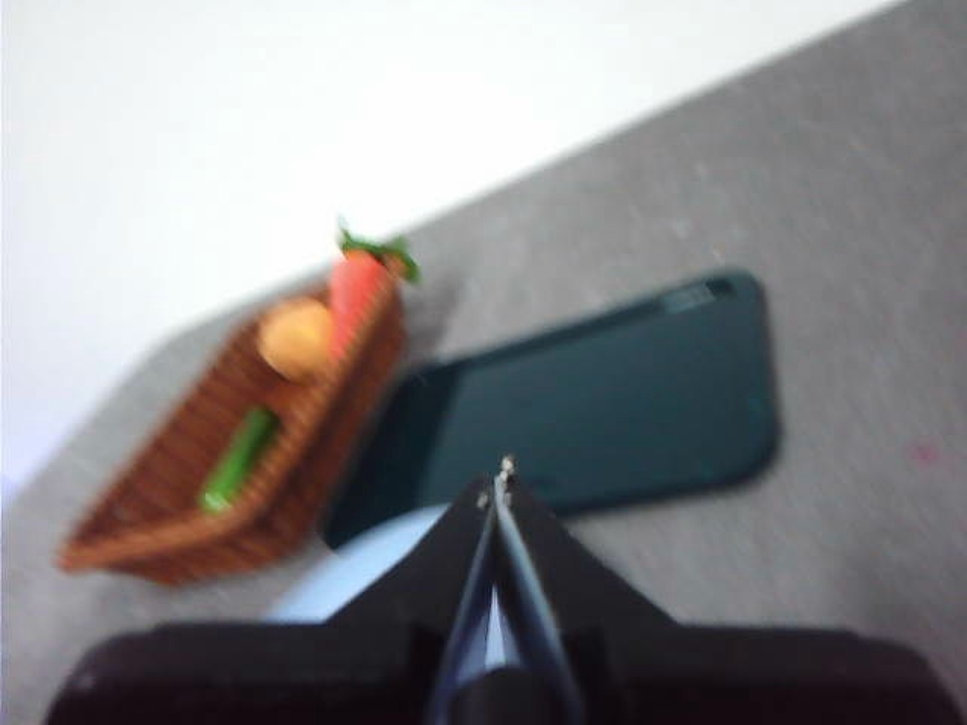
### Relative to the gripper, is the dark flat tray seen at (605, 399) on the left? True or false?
false

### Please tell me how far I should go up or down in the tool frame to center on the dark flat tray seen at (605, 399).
It's 8 cm down in the gripper's frame.

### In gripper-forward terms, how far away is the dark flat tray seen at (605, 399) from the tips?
Still 23 cm.

